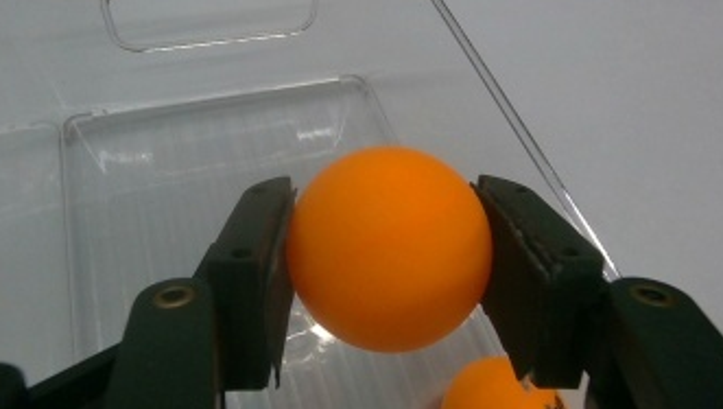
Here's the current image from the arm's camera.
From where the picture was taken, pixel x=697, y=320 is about 6.3 centimeters away.
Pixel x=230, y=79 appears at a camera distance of 24.0 centimeters.
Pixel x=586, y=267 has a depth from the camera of 6.9 centimeters.
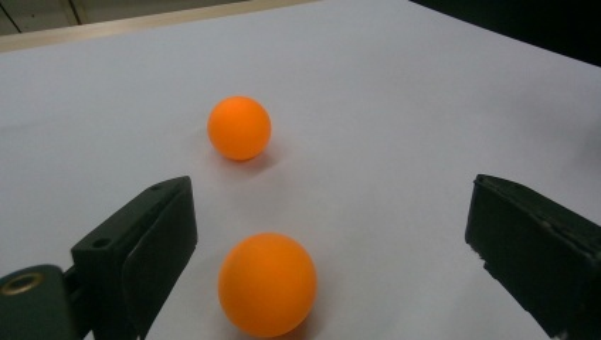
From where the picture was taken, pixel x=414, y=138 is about 24.3 centimeters away.
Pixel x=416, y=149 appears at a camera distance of 23.3 centimeters.
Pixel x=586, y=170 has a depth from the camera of 23.5 centimeters.
